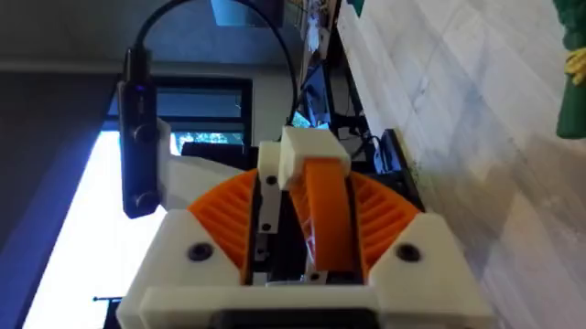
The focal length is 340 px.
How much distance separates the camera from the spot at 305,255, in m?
0.260 metres

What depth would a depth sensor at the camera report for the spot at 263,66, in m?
3.863 metres

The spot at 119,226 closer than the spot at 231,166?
No

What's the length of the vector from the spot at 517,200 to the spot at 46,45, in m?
4.064 metres

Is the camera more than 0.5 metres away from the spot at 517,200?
No

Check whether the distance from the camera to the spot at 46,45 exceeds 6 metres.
No

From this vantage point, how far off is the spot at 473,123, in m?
0.298 metres

